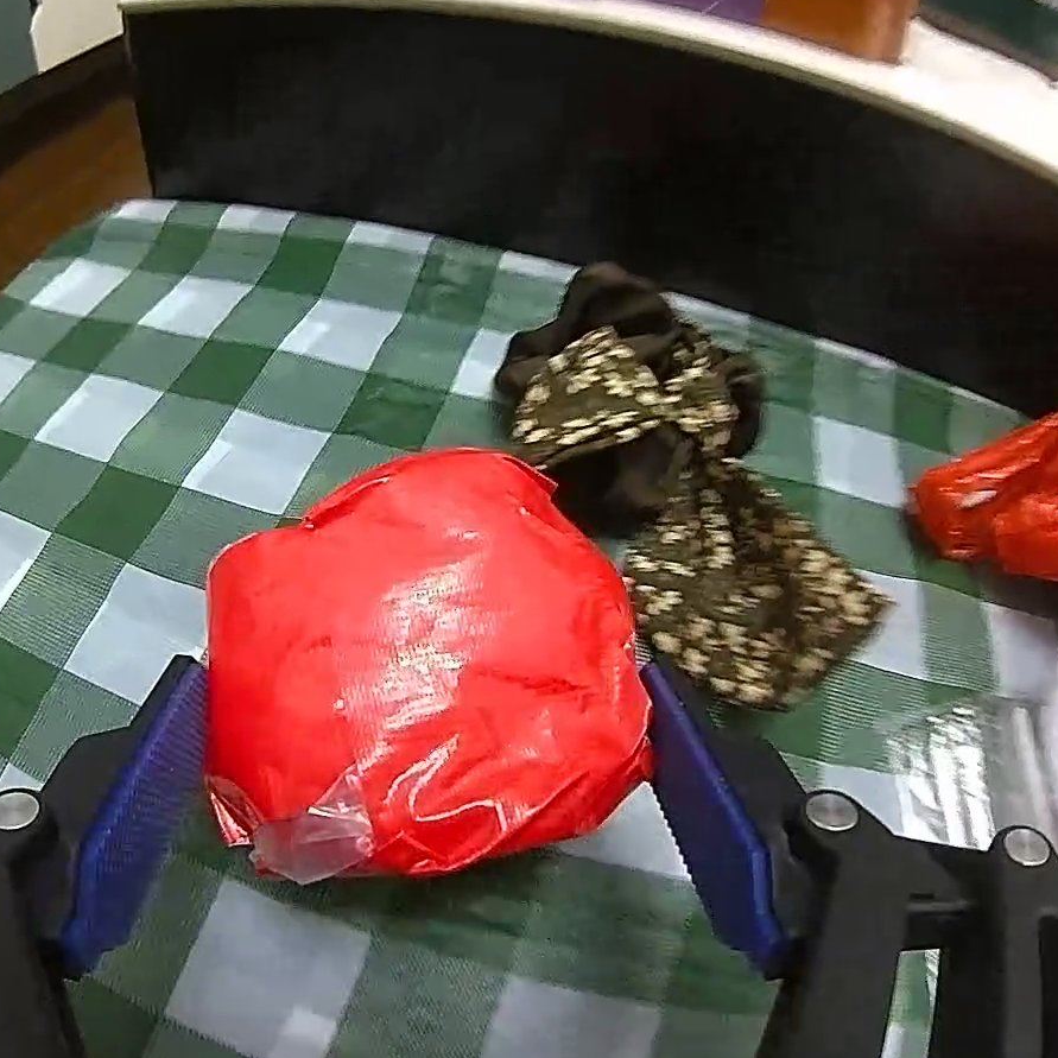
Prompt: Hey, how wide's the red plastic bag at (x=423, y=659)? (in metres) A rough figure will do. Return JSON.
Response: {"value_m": 0.07}

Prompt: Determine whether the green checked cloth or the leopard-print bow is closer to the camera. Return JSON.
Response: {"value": "green checked cloth"}

